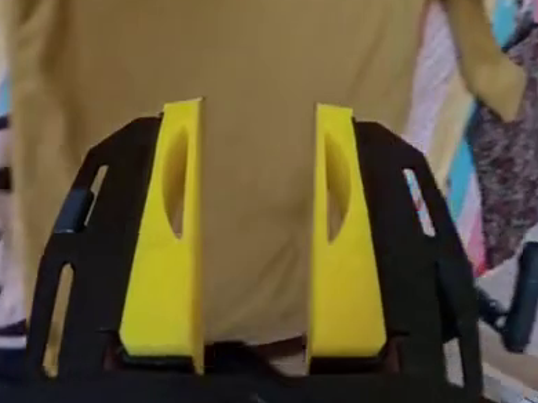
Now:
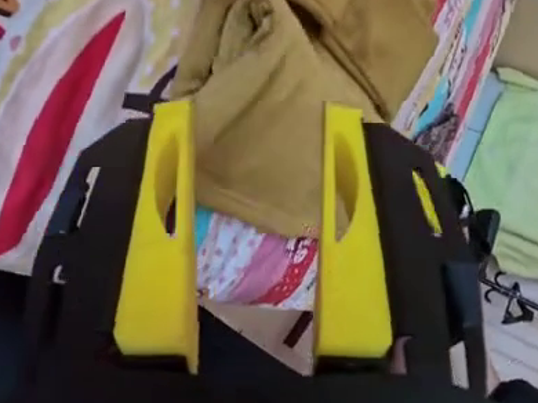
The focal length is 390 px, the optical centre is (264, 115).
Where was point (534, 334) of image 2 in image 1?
out of view
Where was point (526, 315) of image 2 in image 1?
out of view
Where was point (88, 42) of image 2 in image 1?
out of view
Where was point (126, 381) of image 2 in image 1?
on the gripper
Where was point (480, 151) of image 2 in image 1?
out of view
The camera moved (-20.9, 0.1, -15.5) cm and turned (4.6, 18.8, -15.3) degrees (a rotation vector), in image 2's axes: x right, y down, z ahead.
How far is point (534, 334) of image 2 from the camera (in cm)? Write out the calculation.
Match in image 1: out of view, so can't triangulate
Depth: about 190.7 cm
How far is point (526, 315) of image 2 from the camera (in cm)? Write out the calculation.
Match in image 1: out of view, so can't triangulate
Depth: about 194.4 cm
